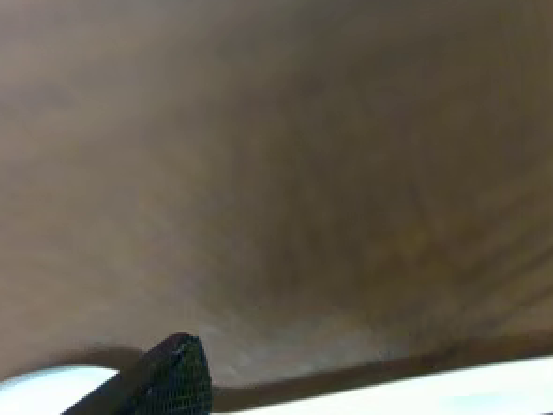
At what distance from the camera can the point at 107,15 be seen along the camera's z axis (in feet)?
0.510

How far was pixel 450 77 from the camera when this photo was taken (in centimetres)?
13.5

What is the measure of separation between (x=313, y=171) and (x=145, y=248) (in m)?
0.043

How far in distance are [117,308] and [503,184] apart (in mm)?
93

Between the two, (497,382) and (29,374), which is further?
(29,374)

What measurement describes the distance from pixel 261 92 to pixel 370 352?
0.065 metres

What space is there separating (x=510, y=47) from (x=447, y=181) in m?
0.034

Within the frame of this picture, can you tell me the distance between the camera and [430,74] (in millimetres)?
136

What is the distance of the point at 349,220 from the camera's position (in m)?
0.138

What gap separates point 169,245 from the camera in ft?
0.486

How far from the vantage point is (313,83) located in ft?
0.467

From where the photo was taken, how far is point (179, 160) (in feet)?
0.488

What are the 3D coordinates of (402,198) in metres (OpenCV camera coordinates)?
(0.029, -0.002, 0.136)

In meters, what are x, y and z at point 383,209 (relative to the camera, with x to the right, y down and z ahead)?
(0.024, 0.000, 0.137)

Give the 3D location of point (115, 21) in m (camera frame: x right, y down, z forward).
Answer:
(-0.039, -0.046, 0.155)

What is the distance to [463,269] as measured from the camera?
0.132 metres

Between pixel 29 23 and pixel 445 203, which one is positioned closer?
pixel 445 203

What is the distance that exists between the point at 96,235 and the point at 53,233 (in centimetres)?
1.1

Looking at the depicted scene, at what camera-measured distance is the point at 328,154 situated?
140 millimetres

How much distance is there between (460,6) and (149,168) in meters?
0.083
